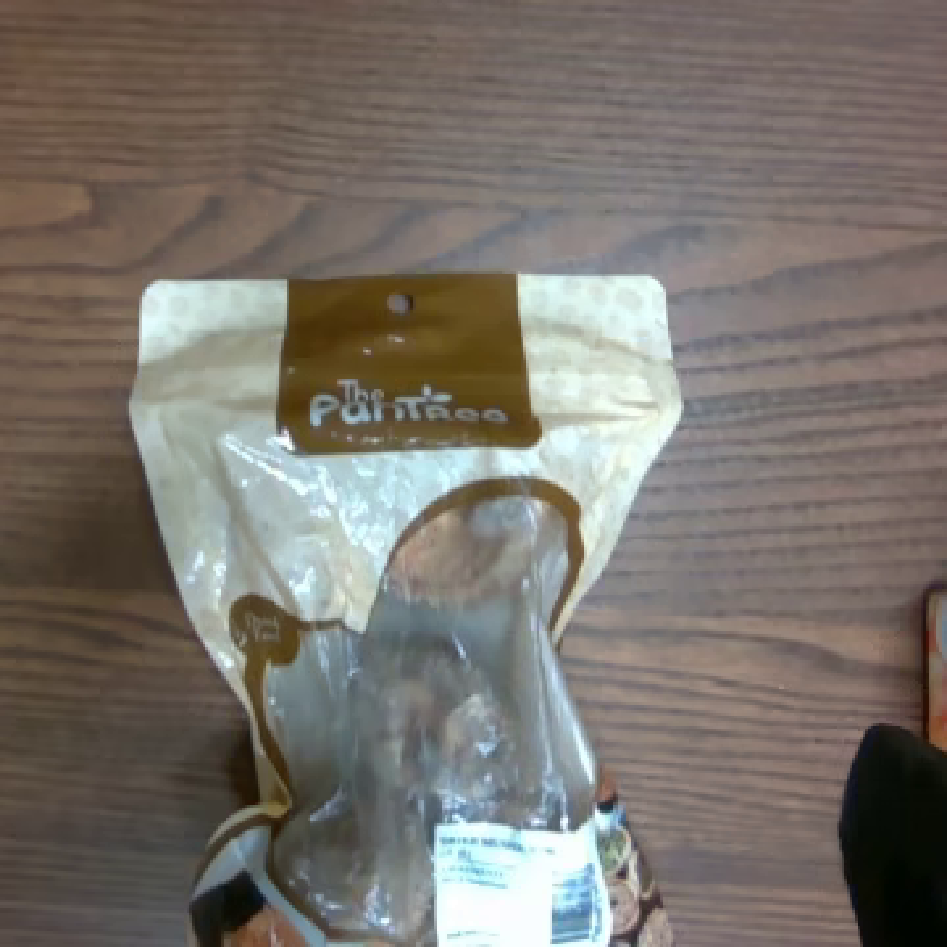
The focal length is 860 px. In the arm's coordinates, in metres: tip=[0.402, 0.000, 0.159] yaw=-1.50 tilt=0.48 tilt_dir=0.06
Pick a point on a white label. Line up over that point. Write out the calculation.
White label: pixel (519, 879)
Where the gripper would land: (348, 611)
Gap right in the picture ≈ 0.046 m
Gap up in the picture ≈ -0.072 m
Picture right, in the arm's axes = (cos(yaw), sin(yaw)) = (cos(-1.50), sin(-1.50)) = (0.071, -0.997)
Picture up, in the arm's axes = (-sin(yaw), cos(yaw)) = (0.997, 0.071)
Move = gap right · picture right + gap up · picture up = 0.046 · (0.071, -0.997) + (-0.072) · (0.997, 0.071) = (-0.069, -0.051) m
New position = tip + move = (0.402, 0.000) + (-0.069, -0.051) = (0.333, -0.051) m
Distance to move = √((-0.069)² + (-0.051)²) = 0.086 m
Lined up to begin with (within 0.02 m)? 0.086 ≥ 0.02, so no
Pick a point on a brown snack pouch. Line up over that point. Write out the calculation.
Brown snack pouch: pixel (401, 424)
Where the gripper would land: (348, 611)
Gap right in the picture ≈ 0.014 m
Gap up in the picture ≈ 0.050 m
Picture right, in the arm's axes = (cos(yaw), sin(yaw)) = (cos(-1.50), sin(-1.50)) = (0.071, -0.997)
Picture up, in the arm's axes = (-sin(yaw), cos(yaw)) = (0.997, 0.071)
Move = gap right · picture right + gap up · picture up = 0.014 · (0.071, -0.997) + 0.050 · (0.997, 0.071) = (0.051, -0.010) m
New position = tip + move = (0.402, 0.000) + (0.051, -0.010) = (0.453, -0.010) m
Distance to move = √(0.051² + (-0.010)²) = 0.052 m
Lined up to begin with (within 0.02 m)? 0.052 ≥ 0.02, so no
